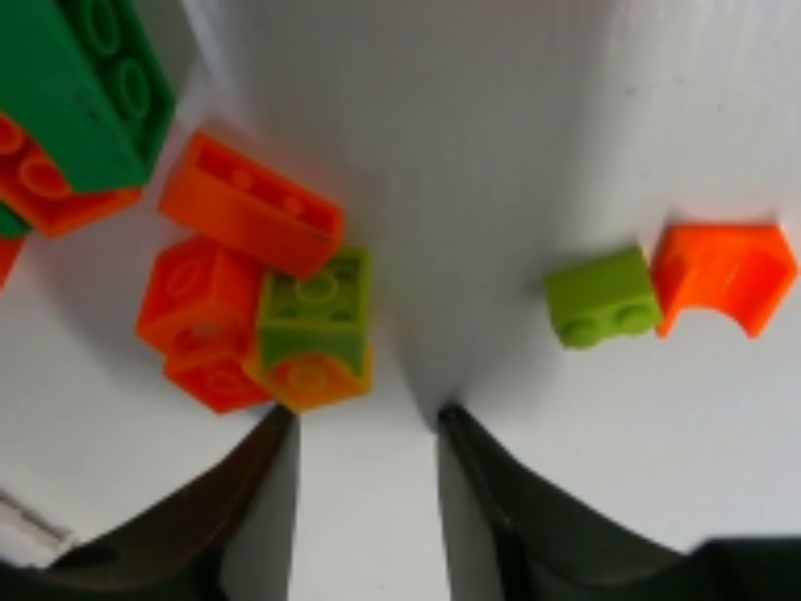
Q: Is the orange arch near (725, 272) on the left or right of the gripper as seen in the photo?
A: right
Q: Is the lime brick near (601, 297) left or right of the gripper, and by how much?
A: 3.6 cm right
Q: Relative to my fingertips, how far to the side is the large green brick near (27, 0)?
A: 2.9 cm left
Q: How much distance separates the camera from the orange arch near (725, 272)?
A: approximately 10.6 cm
